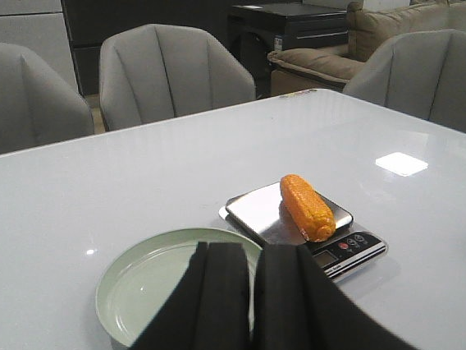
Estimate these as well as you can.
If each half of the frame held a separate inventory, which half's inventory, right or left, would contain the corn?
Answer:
Right.
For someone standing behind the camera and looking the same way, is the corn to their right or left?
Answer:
Right.
